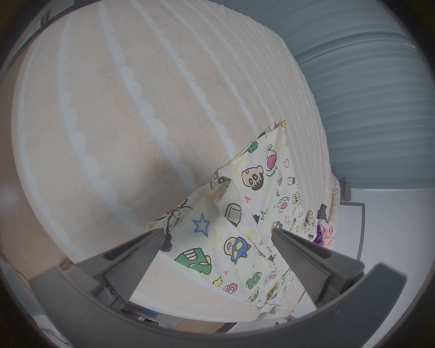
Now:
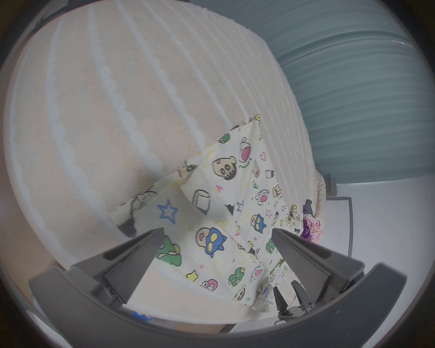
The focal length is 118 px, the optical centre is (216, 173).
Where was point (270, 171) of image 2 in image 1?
[292, 178]
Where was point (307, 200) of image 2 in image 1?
[322, 205]
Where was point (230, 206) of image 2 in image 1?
[256, 216]
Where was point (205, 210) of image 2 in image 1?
[236, 223]
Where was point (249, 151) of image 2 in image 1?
[275, 159]
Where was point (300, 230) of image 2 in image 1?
[313, 236]
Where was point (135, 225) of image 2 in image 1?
[171, 240]
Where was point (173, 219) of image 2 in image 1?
[206, 232]
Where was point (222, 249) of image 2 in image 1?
[245, 256]
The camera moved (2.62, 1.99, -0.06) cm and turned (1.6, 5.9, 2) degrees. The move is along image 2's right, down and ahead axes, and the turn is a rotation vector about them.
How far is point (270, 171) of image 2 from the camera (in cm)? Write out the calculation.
In image 1: (292, 178)
Lens distortion: too large to triangulate
Estimated depth ≈ 30.2 cm
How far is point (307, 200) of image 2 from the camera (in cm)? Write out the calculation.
In image 1: (322, 205)
Lens distortion: too large to triangulate
Estimated depth ≈ 63.6 cm
